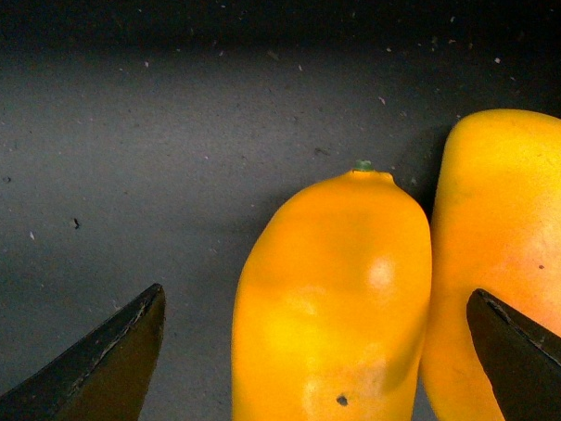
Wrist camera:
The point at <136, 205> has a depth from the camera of 5.4 inches.
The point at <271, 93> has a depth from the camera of 5.2 inches.
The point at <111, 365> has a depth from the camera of 2.9 inches.
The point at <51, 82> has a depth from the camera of 5.1 inches.
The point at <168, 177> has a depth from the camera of 5.3 inches.
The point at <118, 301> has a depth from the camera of 5.6 inches.
